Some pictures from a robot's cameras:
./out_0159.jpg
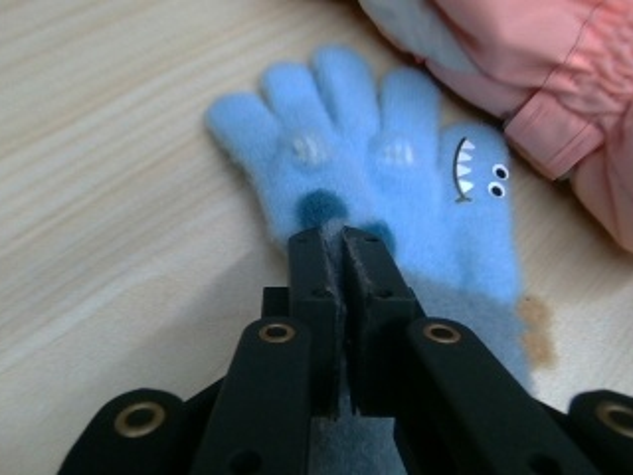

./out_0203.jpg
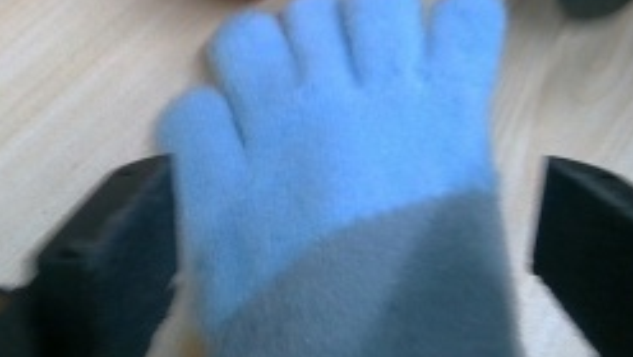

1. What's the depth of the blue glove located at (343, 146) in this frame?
~0.130 m
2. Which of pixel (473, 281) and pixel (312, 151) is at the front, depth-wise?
Pixel (473, 281)
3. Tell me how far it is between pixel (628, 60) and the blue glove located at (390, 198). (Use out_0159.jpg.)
~0.069 m
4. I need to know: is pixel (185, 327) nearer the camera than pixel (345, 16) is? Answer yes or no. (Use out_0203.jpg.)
Yes
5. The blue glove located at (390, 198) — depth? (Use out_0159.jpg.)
~0.110 m
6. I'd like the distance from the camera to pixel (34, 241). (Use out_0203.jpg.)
~0.128 m
